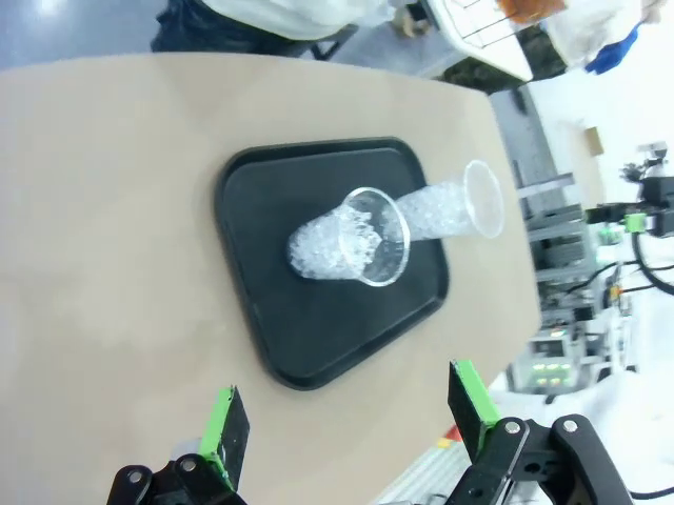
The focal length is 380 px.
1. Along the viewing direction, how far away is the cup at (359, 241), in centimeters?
38.0 cm
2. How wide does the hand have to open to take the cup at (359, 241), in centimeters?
11.2 cm
